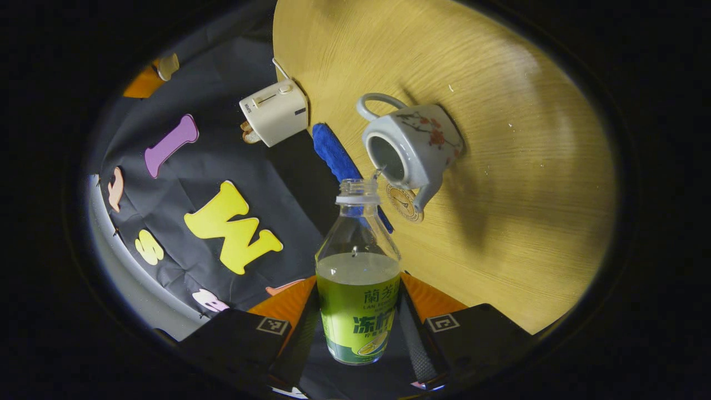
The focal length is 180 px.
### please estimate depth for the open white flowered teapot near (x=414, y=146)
The open white flowered teapot near (x=414, y=146) sits about 10.2 cm away.

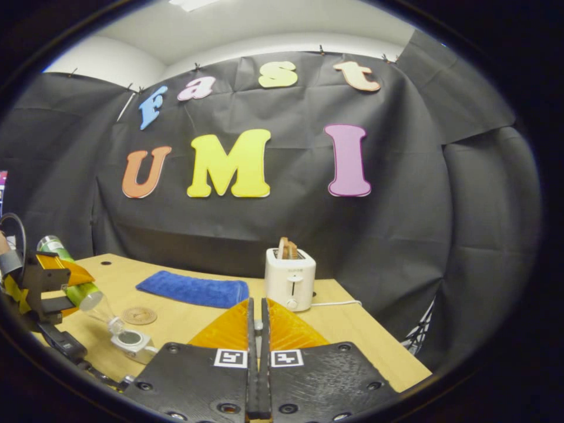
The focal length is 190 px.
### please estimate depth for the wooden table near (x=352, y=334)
The wooden table near (x=352, y=334) sits about 31.5 cm away.

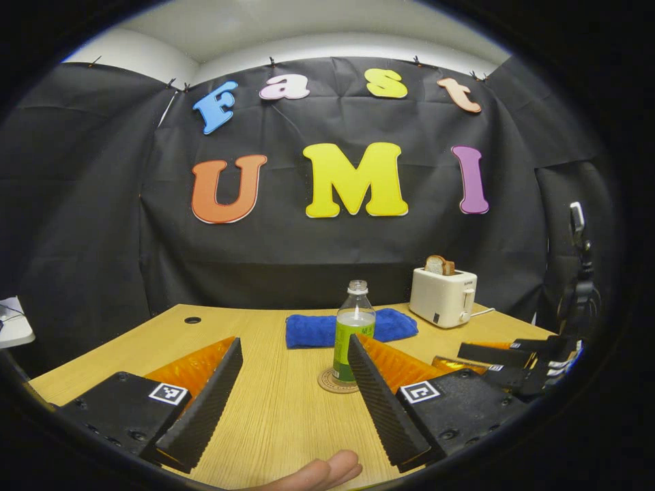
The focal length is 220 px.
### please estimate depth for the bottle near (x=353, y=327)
The bottle near (x=353, y=327) sits about 24.3 cm away.

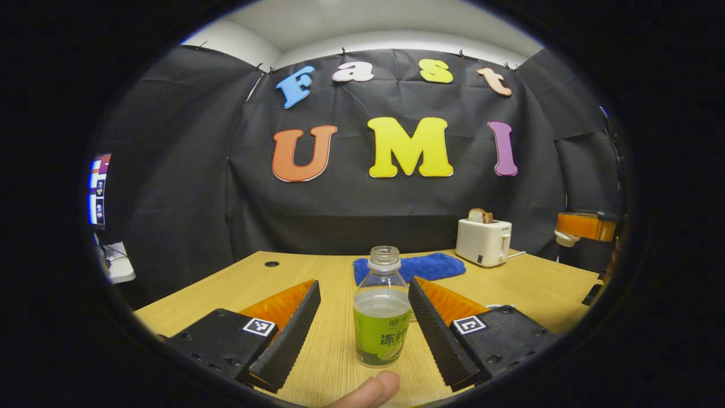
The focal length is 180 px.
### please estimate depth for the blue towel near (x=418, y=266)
The blue towel near (x=418, y=266) sits about 44.1 cm away.

